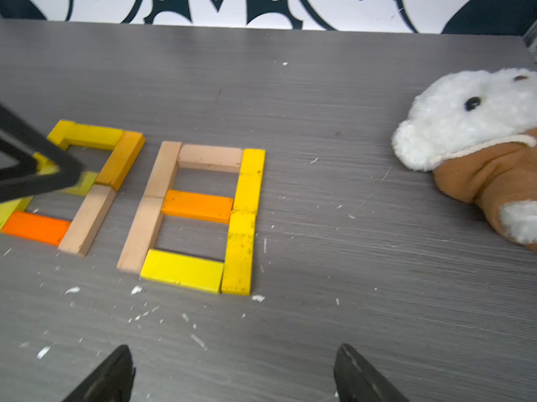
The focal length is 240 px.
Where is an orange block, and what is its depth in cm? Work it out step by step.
Pixel: (191, 205)
Endpoints: (164, 201), (231, 211)
Apparent size = sqrt((231 - 164)**2 + (211 - 201)**2) = 68 px
Physical size ~ 8.5 cm
Depth = focal length * physical size / apparent size = 240 * 8.5 / 68 = 30.0 cm
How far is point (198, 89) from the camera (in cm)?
41.5
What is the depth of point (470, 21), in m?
0.447
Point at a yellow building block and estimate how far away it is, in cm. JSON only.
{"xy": [84, 135], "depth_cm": 36.9}
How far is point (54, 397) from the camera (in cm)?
23.3
